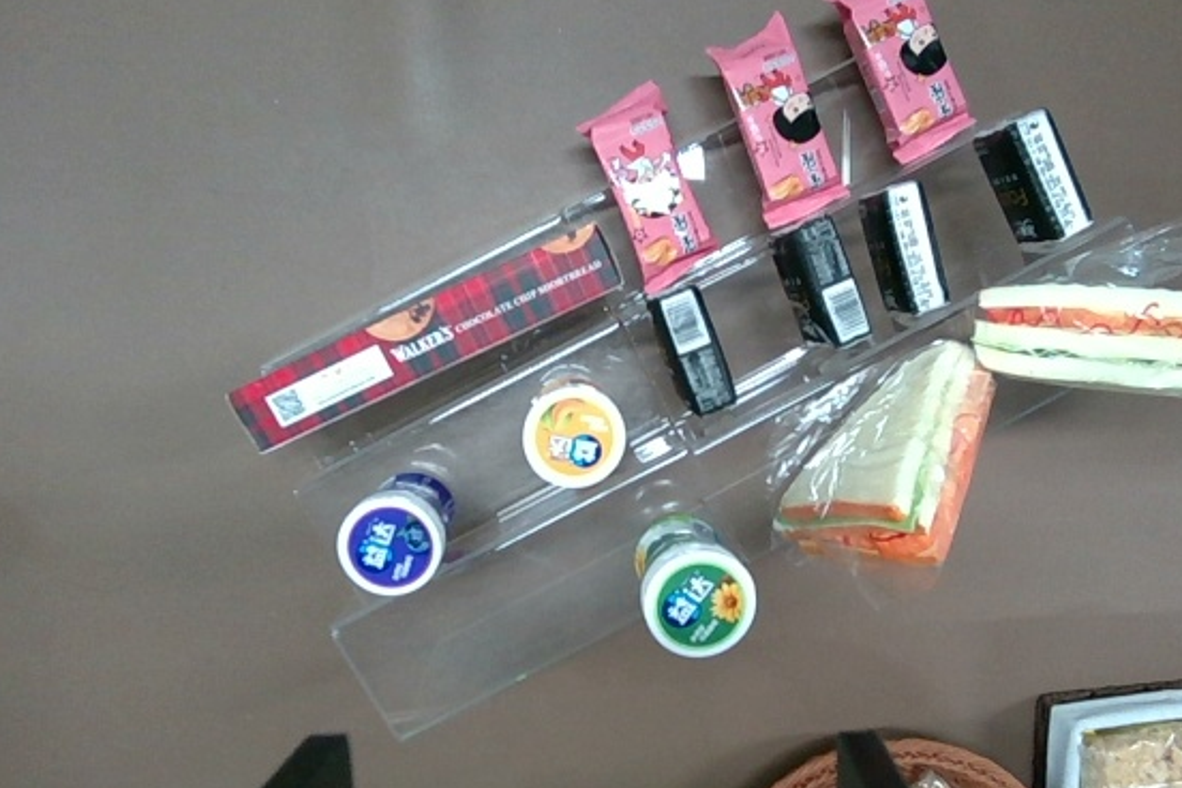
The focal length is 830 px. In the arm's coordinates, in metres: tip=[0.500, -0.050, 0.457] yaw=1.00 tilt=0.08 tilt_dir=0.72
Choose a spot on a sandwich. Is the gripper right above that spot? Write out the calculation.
Sandwich: at (881, 493)
Where the gripper would land: (596, 475)
Offset right in the image ~ 0.131 m
Offset up in the image ~ -0.001 m
Image right, in the arm's axes = (cos(yaw), sin(yaw)) = (cos(1.00), sin(1.00)) = (0.540, 0.841)
Image up, in the arm's axes = (-sin(yaw), cos(yaw)) = (-0.841, 0.540)
Move = offset right * image right + offset up * image up = 0.131 * (0.540, 0.841) + (-0.001) * (-0.841, 0.540) = (0.072, 0.110) m
New position = tip + move = (0.500, -0.050) + (0.072, 0.110) = (0.572, 0.060) m
Distance to move = sqrt(0.072**2 + 0.110**2) = 0.131 m
Lined up (within 0.02 m)? 0.131 >= 0.02, so no
